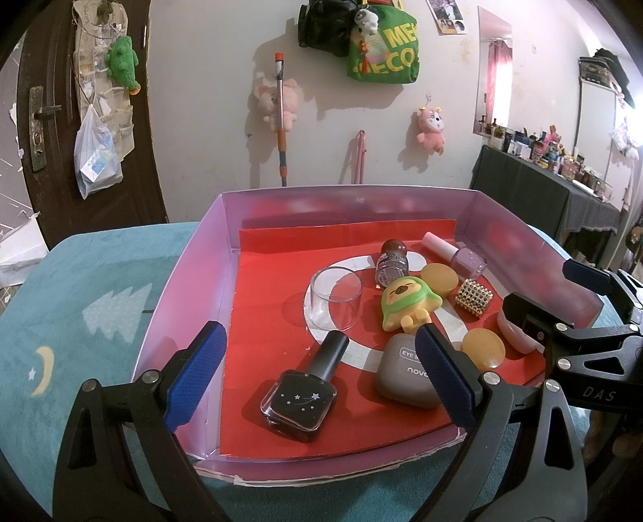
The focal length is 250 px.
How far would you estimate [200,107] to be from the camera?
93.0 centimetres

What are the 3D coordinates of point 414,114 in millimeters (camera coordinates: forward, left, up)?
(1049, -483, 725)

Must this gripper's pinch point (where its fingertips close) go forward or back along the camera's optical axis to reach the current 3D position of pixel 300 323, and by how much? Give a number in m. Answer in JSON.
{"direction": "forward", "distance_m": 0.058}

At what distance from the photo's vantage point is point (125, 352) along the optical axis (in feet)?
0.48

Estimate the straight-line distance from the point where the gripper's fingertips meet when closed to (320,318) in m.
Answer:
0.07

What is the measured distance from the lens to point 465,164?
48.26 inches

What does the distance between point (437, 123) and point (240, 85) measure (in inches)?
37.55

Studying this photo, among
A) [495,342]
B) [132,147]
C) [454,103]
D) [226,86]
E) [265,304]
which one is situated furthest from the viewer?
[454,103]

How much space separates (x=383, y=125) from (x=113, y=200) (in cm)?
127.3

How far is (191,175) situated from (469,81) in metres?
1.61

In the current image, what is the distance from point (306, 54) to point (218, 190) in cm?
81.5

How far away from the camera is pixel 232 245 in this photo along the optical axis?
0.26 m

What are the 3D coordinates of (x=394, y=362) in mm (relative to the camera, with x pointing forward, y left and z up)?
(137, -46, -65)

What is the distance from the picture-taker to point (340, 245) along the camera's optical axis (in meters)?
0.27

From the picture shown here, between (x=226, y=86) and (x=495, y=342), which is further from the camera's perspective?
(x=226, y=86)

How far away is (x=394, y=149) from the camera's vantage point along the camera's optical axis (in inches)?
45.71

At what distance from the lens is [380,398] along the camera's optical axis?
5.31 inches

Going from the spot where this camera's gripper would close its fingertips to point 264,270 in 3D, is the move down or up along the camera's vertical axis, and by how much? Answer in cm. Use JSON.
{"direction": "up", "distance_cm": 2.1}

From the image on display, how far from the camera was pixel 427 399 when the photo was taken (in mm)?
118

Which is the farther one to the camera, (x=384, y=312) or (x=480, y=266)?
(x=480, y=266)

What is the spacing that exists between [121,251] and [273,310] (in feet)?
0.83

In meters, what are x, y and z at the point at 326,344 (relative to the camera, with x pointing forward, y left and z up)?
(0.155, -0.004, -0.058)

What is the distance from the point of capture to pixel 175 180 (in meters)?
1.12

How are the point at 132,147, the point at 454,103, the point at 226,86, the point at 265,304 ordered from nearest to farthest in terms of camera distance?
the point at 265,304
the point at 132,147
the point at 226,86
the point at 454,103

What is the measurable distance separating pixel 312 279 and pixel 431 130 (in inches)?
45.69

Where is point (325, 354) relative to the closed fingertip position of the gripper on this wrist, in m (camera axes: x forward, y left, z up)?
(0.017, -0.004, -0.027)

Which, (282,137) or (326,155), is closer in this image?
(282,137)
